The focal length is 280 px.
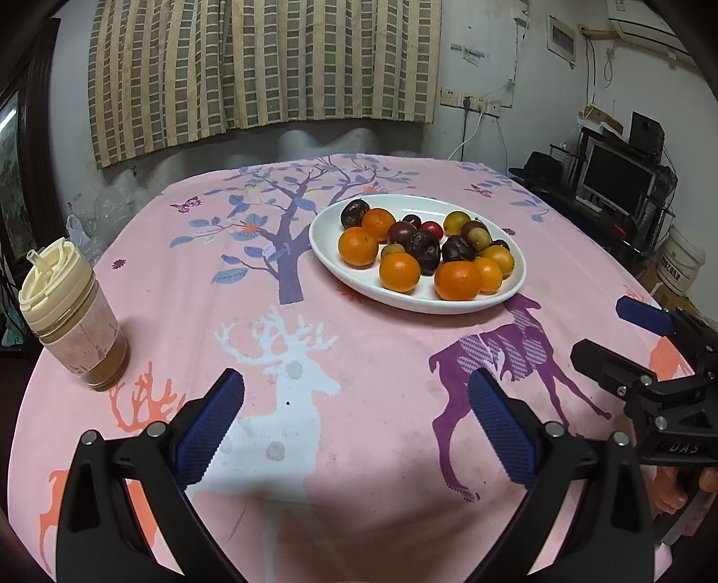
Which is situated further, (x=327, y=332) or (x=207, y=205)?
(x=207, y=205)

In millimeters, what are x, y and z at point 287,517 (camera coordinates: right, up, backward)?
(-39, -129, -119)

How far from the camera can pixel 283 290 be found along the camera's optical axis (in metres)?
0.270

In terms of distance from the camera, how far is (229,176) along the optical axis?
54.4 centimetres

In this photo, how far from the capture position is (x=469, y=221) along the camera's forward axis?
320mm

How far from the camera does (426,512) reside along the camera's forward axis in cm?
12.2

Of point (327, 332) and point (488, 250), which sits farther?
point (488, 250)

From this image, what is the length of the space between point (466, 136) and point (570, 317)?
1140 mm

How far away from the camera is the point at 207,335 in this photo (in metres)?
0.220

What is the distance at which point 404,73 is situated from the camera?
2.533 ft

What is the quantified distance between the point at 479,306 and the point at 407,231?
0.389 ft

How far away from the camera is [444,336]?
22.8 centimetres

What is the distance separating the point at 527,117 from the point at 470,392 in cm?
155.6

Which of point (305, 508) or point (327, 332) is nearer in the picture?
point (305, 508)

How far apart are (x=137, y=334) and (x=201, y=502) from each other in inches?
7.09

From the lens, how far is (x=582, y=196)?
1.101 m

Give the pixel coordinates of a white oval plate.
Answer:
(323, 233)

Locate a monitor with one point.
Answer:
[619, 180]

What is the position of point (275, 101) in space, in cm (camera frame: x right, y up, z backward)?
(-27.2, 66.3, -74.6)
